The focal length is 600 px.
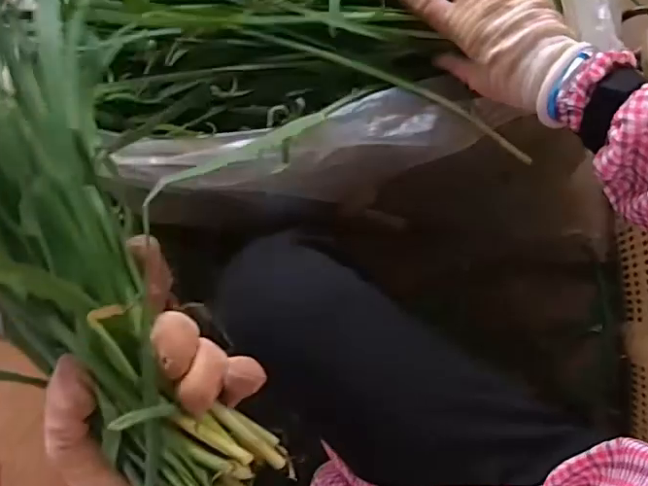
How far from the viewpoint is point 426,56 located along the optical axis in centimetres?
47.8

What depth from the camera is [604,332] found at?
807 mm

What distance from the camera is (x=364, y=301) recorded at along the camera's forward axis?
45.2cm

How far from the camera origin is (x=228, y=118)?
51.4cm

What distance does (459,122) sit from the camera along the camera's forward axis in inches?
18.55

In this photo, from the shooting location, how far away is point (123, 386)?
0.243 metres

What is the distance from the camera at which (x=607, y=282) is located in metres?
0.811

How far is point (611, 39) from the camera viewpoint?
396mm

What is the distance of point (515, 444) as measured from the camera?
0.409 meters
